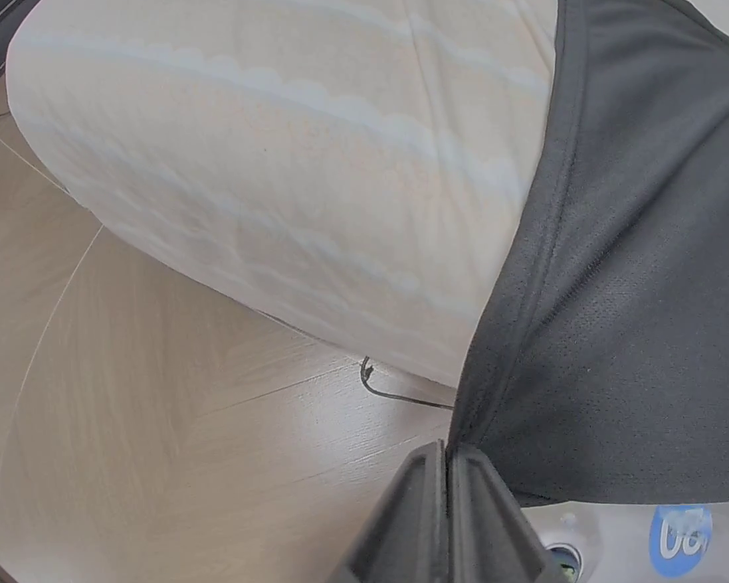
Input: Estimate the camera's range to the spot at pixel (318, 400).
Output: Approx. 53.7 cm
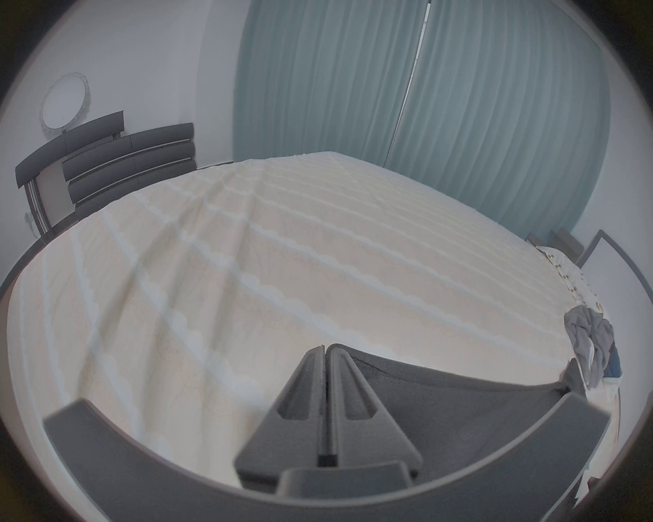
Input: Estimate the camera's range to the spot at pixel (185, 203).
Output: Approx. 25.4 cm
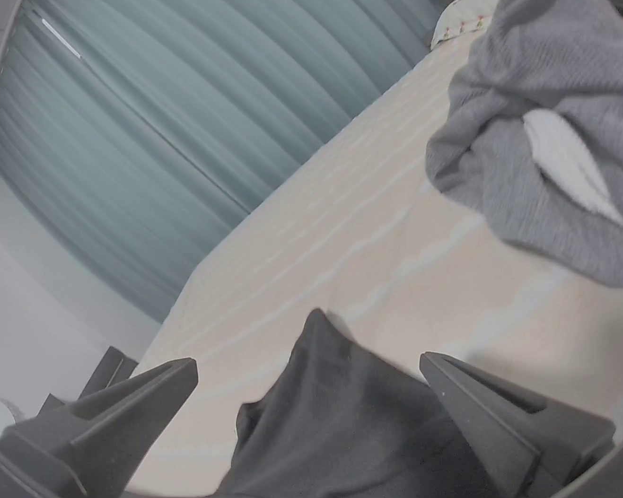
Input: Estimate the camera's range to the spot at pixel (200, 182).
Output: Approx. 130.7 cm
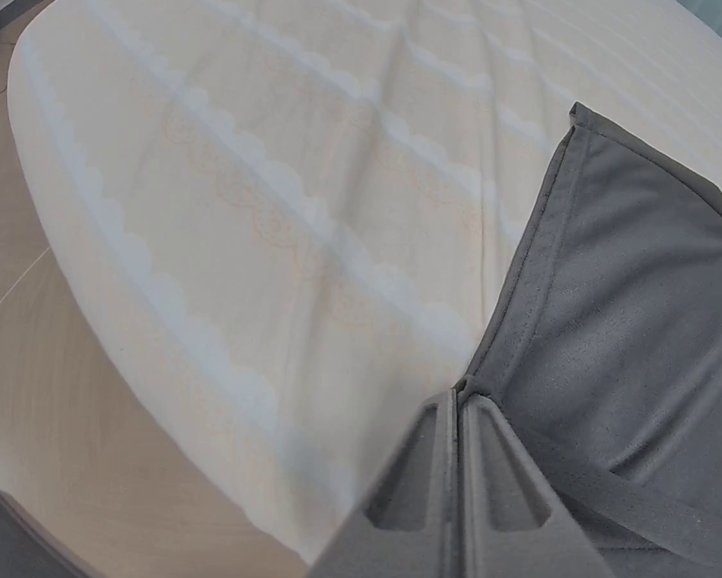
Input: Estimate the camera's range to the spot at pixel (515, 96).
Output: Approx. 19.6 cm
